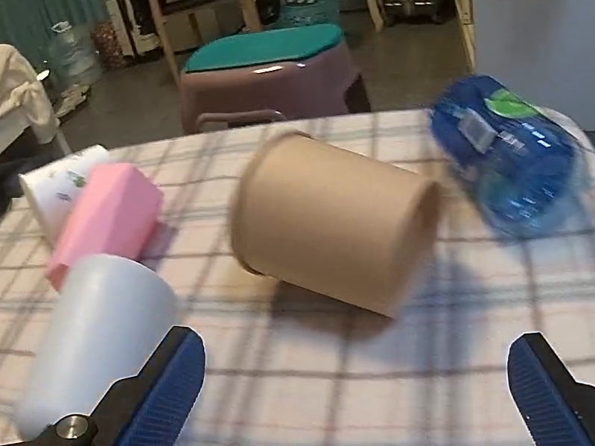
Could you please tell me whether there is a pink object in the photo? Yes, there is a pink object with flat, angled sides on the left.
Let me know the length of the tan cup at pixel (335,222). 11.2cm
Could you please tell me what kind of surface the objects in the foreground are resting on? They are resting on a surface covered with a light-coloured plaid cloth.
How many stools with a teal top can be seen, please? There is one stool with a teal top.
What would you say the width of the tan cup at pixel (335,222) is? 7.3cm
